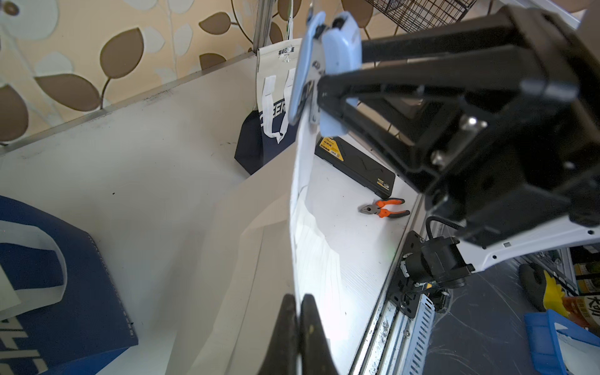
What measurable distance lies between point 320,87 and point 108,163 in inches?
18.96

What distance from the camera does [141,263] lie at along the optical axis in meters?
0.354

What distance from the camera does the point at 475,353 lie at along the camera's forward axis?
459 mm

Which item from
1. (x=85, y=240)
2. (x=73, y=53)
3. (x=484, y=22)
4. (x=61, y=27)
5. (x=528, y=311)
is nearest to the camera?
(x=484, y=22)

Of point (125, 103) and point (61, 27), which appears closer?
point (61, 27)

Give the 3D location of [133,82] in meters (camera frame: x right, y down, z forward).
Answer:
(-0.394, -0.233, 0.496)

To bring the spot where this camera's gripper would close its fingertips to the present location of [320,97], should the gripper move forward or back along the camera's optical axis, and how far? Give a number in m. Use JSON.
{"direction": "forward", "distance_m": 0.037}

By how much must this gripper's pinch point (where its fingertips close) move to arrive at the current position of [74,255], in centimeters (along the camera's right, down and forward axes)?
(-28.9, 3.2, 17.4)

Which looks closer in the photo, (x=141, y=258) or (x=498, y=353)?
(x=141, y=258)

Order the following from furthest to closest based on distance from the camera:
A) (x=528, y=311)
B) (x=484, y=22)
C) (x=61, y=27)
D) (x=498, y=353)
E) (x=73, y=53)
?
(x=528, y=311) → (x=498, y=353) → (x=73, y=53) → (x=61, y=27) → (x=484, y=22)

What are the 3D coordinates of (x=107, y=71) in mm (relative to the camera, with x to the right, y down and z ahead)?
(-406, -229, 444)

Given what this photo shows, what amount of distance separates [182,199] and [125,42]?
334mm

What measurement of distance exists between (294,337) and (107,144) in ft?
1.790

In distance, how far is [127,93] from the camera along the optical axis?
0.502 metres

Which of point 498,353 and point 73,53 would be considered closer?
point 73,53

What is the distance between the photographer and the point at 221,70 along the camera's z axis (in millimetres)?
636

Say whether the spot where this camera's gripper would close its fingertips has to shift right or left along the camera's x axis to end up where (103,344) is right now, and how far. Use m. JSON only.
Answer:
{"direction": "left", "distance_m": 0.221}

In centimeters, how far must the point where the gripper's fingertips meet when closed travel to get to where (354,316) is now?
39.6

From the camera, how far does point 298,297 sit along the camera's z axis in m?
0.090

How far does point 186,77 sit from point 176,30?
11.1 centimetres

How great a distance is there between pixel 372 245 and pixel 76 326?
50.7 cm

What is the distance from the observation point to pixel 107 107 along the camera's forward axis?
471 mm

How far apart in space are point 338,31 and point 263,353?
6.74 inches

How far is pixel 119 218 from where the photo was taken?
37.4cm

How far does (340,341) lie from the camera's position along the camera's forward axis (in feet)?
1.291

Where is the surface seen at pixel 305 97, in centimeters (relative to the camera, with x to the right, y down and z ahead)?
(0.4, -5.9, 14.8)

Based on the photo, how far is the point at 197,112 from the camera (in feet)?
1.761
